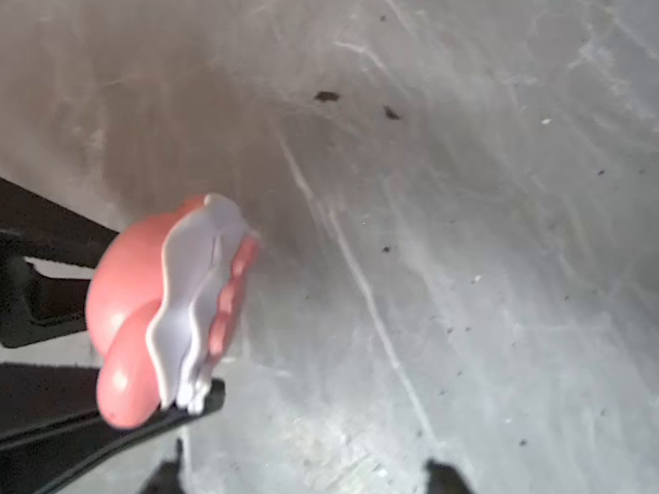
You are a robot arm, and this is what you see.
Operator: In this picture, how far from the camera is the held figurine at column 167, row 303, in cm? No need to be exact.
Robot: 13 centimeters
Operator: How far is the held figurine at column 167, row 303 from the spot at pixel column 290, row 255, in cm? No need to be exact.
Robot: 10 centimeters
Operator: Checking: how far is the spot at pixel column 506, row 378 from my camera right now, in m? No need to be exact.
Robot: 0.19 meters
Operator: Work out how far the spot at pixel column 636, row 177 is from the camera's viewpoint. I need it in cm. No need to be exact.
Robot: 17 centimeters
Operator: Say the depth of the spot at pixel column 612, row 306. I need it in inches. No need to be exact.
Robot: 7 inches
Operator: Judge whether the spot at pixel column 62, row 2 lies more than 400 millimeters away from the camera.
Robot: Nope
